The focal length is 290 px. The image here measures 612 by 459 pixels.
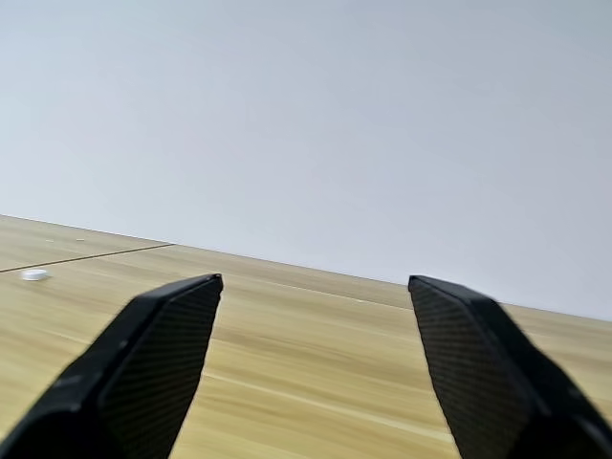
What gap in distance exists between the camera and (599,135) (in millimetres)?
520

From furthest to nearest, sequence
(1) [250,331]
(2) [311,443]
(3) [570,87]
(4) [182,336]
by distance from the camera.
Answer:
(3) [570,87] → (1) [250,331] → (2) [311,443] → (4) [182,336]

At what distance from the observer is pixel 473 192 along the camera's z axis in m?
0.576

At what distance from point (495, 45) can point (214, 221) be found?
0.669m

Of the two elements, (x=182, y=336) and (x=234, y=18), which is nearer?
(x=182, y=336)

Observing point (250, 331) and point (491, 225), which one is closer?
point (250, 331)

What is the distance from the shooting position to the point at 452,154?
0.569m

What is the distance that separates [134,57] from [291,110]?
1.308 feet

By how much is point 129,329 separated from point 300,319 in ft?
1.239

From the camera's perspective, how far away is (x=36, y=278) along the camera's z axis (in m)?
0.436

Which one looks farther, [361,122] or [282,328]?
[361,122]

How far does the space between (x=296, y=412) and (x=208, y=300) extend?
0.203m

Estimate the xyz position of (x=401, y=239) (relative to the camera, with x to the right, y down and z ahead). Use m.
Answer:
(0.194, -0.019, 0.620)

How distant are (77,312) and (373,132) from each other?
56.9 centimetres

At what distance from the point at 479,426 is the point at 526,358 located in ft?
0.061

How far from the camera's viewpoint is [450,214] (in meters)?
0.592

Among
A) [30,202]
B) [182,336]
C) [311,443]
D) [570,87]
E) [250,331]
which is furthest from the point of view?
[30,202]

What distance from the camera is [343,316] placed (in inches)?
17.89

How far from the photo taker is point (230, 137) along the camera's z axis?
65.0 cm

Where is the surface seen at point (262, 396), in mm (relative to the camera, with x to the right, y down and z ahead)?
(-44, 134, 262)

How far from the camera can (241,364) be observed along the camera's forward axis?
30.4cm

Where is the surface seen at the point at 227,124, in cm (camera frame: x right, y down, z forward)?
(-18.7, -27.7, 64.7)

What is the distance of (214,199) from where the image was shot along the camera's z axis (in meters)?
0.691
